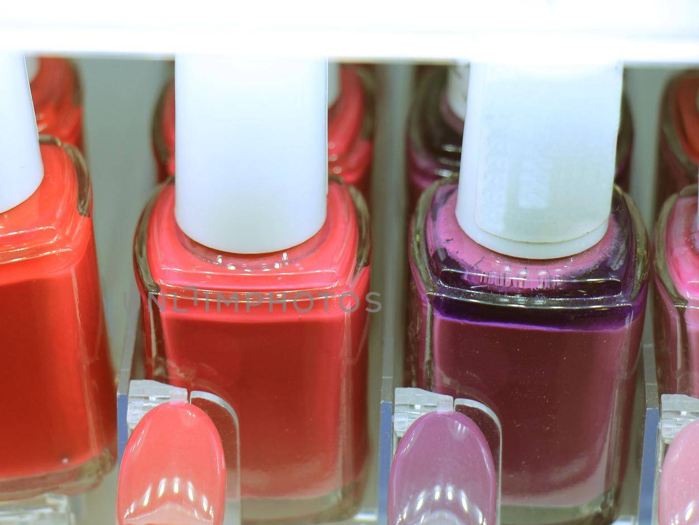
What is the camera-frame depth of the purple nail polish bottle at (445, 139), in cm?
37.9
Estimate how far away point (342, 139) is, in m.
0.386
